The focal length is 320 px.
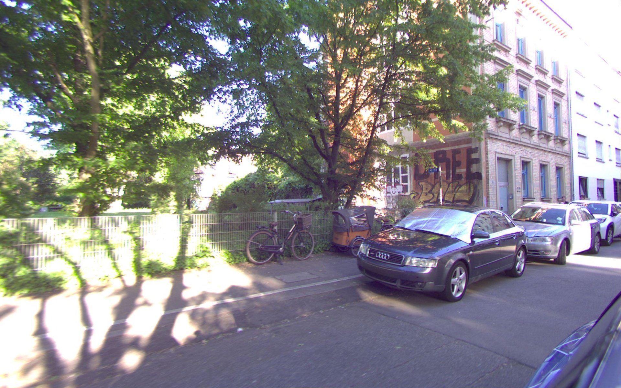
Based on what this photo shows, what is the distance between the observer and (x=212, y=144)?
10.0 m

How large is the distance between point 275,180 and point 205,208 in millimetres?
19190

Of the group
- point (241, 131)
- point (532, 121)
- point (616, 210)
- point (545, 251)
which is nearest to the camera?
point (545, 251)

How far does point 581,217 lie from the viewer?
29.3 feet

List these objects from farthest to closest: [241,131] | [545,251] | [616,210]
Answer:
[616,210] > [241,131] > [545,251]

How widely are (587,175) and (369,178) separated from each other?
61.4 ft

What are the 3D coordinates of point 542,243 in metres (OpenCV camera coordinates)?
(5.65, 1.23, 7.68)

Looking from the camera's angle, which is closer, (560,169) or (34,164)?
(34,164)

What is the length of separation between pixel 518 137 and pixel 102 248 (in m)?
17.0

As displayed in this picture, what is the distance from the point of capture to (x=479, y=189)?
13735 mm

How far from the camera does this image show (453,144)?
48.4 ft

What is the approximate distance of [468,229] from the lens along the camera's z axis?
552 cm

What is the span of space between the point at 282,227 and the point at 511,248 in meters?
4.88

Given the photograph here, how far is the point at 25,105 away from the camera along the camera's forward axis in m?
10.8

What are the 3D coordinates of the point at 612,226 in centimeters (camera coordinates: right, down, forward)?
(1049, 118, 1099)

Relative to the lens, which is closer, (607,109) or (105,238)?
(105,238)

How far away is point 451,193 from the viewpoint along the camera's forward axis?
15.2m

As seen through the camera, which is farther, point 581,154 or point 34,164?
point 581,154

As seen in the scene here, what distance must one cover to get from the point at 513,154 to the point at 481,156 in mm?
2555

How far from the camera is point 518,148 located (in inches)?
604

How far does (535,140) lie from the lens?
1629cm

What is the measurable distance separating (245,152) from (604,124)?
27.1m

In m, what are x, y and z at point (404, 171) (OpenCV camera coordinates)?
(5.20, -0.94, 17.05)
